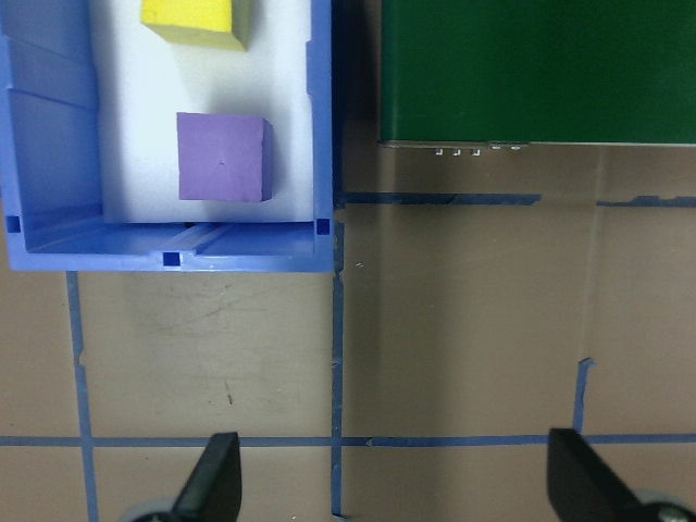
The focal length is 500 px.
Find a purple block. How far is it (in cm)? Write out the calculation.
Location: (223, 158)
Endpoints: (223, 201), (224, 115)
Size in the image = sqrt((224 - 223)^2 + (201 - 115)^2) = 86 px
Physical size: about 5.9 cm
Distance = focal length * physical size / size in the image = 500 * 5.9 / 86 = 34.3 cm
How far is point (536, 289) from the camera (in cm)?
47.2
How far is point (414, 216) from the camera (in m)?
0.456
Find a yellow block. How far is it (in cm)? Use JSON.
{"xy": [194, 16], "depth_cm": 33.3}
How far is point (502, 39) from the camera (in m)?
0.363
